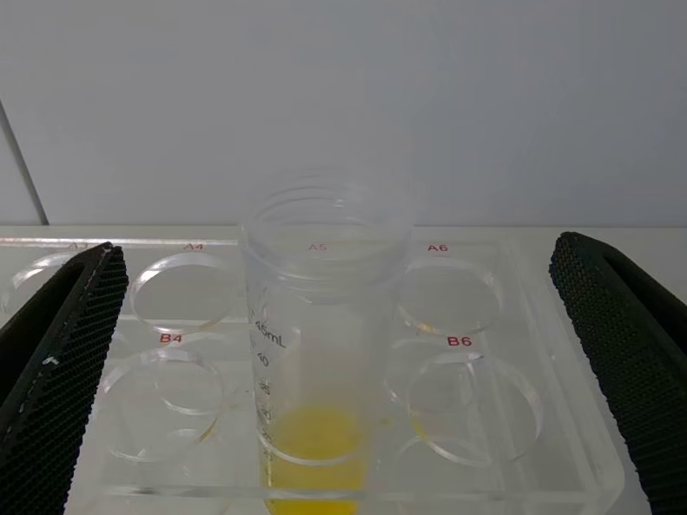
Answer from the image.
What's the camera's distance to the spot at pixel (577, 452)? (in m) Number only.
0.202
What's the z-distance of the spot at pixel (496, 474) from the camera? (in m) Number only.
0.190
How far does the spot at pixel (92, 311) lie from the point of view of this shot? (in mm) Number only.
103
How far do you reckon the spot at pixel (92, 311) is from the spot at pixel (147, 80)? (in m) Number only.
0.162
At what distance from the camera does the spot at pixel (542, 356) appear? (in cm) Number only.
23.5
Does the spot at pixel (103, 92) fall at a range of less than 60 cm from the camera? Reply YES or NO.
YES
